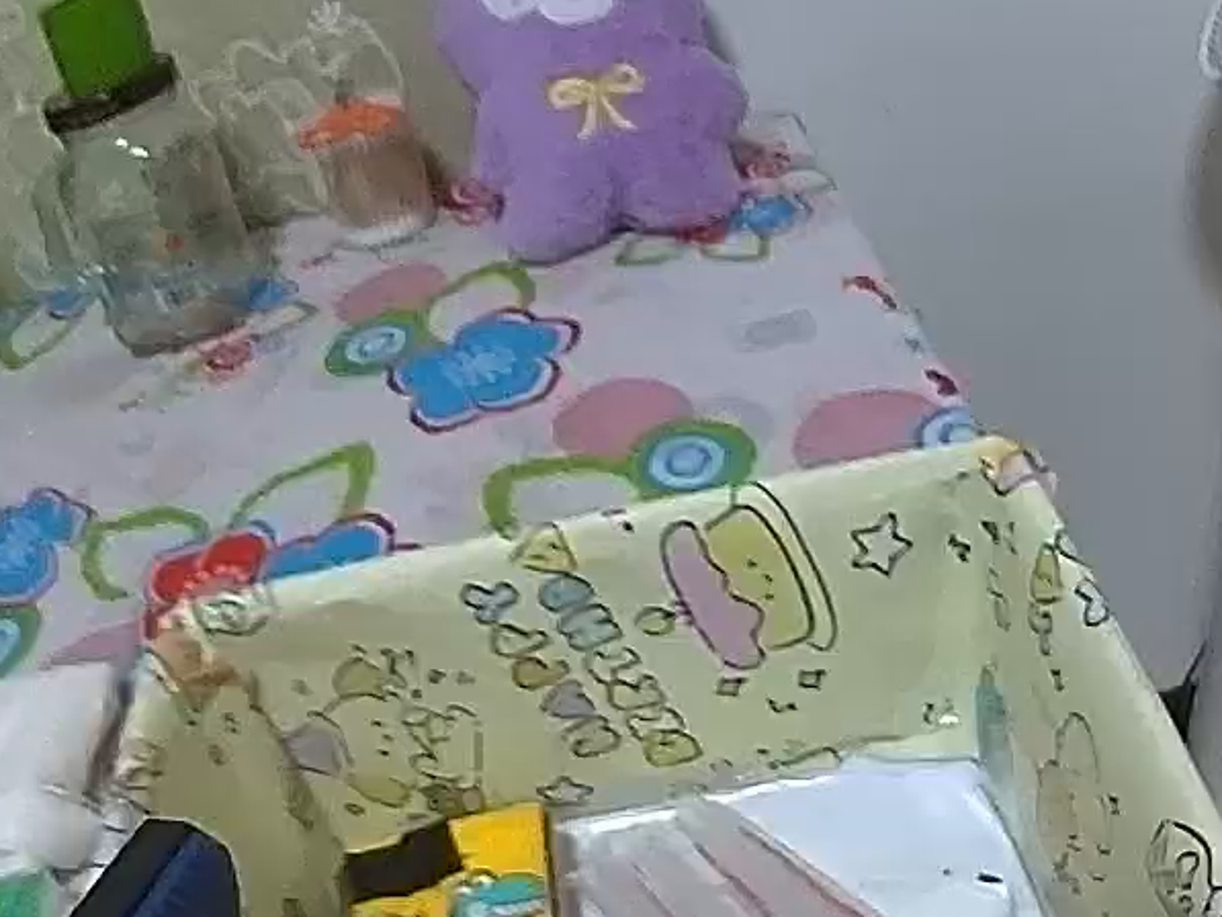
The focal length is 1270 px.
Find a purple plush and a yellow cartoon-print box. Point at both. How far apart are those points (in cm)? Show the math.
Purple plush: at (586, 54), depth ≈ 57.5 cm
Yellow cartoon-print box: at (658, 596), depth ≈ 27.3 cm
Difference across the image ≈ 23.5 cm
Depth difference = 57.5 - 27.3 = 30.2 cm
Distance = √(difference across the image² + depth difference²) = √(23.5² + 30.2²) = 38.3 cm
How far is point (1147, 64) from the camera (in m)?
0.754
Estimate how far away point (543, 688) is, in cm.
28.0
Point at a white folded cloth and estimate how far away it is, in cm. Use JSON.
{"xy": [3, 780], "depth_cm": 33.1}
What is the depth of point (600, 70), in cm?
57.6
